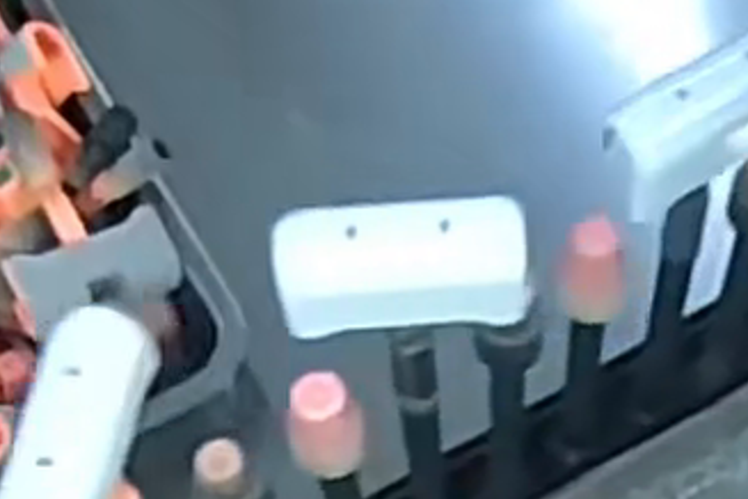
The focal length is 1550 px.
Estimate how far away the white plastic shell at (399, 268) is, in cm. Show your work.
Edge pixels: (272, 277), (528, 258)
True size ~ 8.0 cm
Size in pixels = sqrt((528 - 272)**2 + (277 - 258)**2) = 257 px
Depth = focal length * true size / size in pixels = 1550 * 8.0 / 257 = 48.2 cm
